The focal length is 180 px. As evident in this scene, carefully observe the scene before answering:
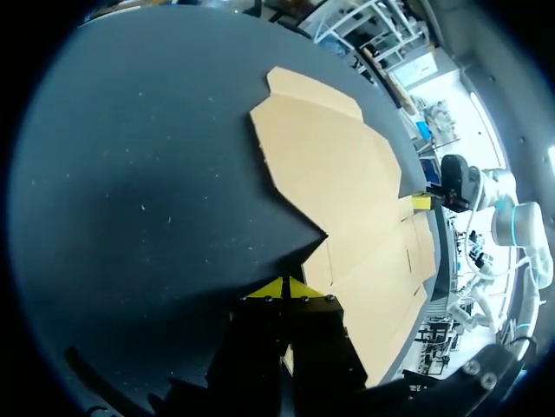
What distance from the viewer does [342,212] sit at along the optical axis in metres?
0.16

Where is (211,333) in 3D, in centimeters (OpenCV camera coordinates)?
(-4.1, 6.4, 7.8)

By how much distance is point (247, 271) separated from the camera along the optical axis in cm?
10.0

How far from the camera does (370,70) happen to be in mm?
984

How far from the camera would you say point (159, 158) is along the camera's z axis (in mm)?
82

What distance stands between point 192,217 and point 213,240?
0.66 inches

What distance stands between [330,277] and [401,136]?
0.53m

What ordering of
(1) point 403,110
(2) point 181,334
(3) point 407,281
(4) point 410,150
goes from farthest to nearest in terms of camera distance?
(1) point 403,110 > (4) point 410,150 > (3) point 407,281 > (2) point 181,334

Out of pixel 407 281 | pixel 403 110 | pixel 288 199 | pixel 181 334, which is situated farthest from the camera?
pixel 403 110

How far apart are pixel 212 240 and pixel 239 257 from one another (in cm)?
1.8

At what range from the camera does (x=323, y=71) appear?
0.24 metres

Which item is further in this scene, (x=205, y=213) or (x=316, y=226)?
(x=316, y=226)

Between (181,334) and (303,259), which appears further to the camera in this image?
(303,259)

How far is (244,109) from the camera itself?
0.410 ft

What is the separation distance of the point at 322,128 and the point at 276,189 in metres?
0.10

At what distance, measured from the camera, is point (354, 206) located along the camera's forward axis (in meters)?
0.17

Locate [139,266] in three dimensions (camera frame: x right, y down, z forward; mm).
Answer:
(-72, 25, 66)

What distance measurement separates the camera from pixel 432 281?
0.37 m

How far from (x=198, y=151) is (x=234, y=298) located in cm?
8.9

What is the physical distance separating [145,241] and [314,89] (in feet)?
0.77

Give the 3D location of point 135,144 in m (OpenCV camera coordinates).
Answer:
(-0.088, -0.041, 0.074)

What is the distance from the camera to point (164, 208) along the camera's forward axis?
8.0 cm

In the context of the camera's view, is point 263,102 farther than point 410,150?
No
